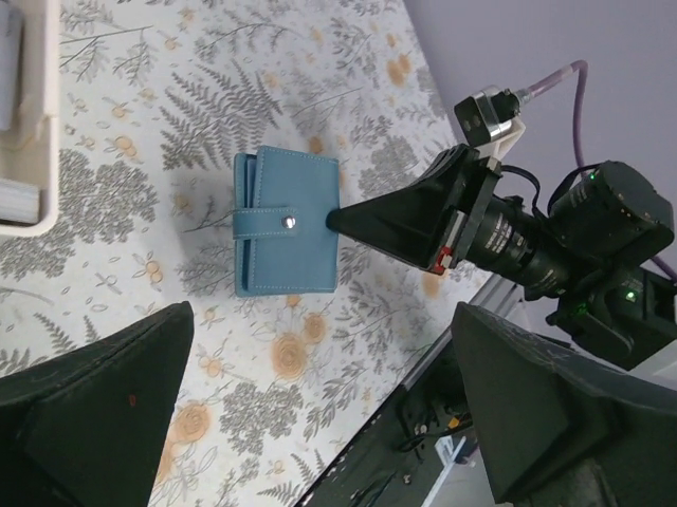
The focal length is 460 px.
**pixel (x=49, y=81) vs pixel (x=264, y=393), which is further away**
Seen from the camera, of pixel (x=49, y=81) and pixel (x=264, y=393) the further one is pixel (x=264, y=393).

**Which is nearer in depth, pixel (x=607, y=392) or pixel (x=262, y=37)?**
Between pixel (x=607, y=392) and pixel (x=262, y=37), the one that comes first in depth is pixel (x=607, y=392).

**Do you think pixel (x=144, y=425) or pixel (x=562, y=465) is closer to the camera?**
Of pixel (x=144, y=425) and pixel (x=562, y=465), the camera is closer to pixel (x=562, y=465).

